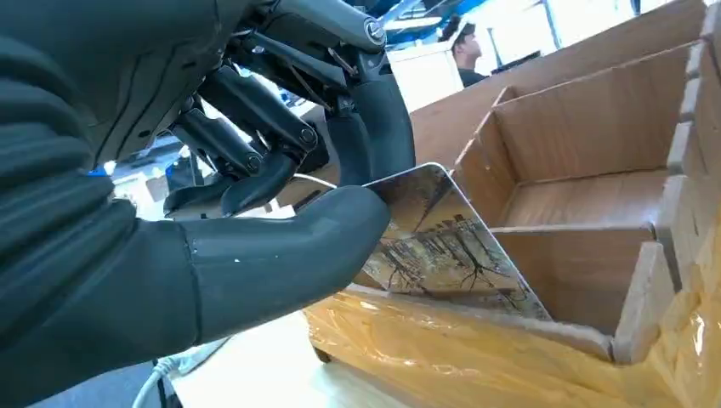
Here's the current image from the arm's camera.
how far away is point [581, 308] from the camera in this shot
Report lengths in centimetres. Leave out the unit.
11.9
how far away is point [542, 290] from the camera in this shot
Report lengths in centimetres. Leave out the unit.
12.7
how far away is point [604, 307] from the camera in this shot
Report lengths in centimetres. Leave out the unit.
11.3
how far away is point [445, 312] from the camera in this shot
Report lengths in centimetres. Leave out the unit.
11.9
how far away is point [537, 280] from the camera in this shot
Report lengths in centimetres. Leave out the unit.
12.7
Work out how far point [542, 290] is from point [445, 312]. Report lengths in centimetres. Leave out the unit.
3.7
